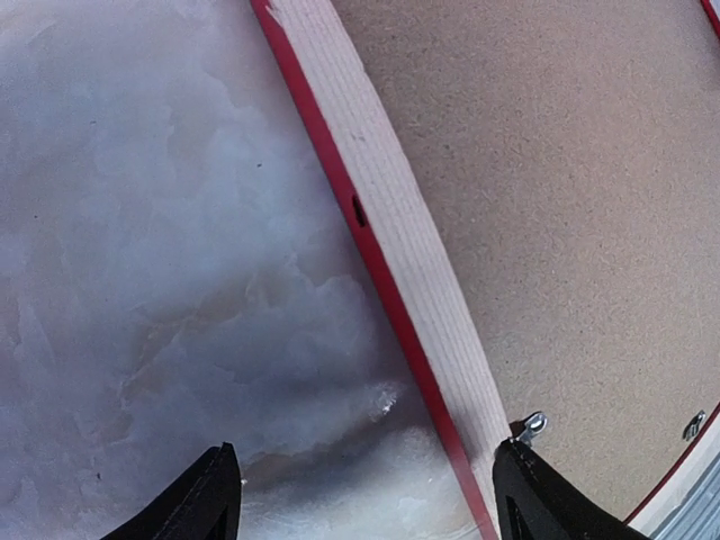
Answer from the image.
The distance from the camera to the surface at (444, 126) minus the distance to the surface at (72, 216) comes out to 0.02 m.
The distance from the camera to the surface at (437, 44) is 0.11 m.
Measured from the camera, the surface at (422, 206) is 0.11 m away.
